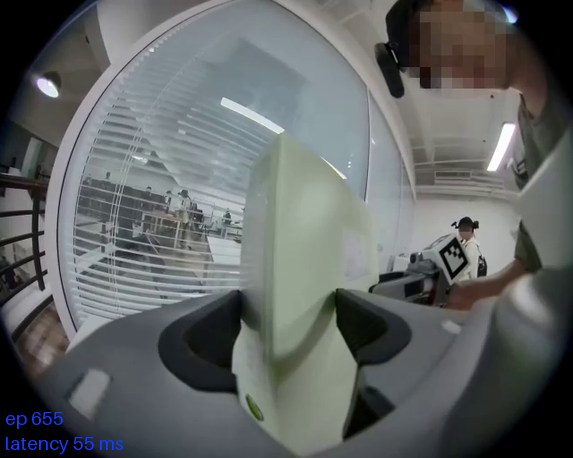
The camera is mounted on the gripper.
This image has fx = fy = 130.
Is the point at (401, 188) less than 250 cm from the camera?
yes
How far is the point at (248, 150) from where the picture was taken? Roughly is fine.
~32 cm
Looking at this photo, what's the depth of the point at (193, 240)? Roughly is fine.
~28 cm
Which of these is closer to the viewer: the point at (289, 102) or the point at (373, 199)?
the point at (289, 102)
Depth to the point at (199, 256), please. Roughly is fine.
~29 cm
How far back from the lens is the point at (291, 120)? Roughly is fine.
~38 cm
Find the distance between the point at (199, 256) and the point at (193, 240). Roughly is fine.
~4 cm
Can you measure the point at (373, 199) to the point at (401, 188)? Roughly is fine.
~106 cm
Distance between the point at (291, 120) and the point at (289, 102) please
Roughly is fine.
~7 cm
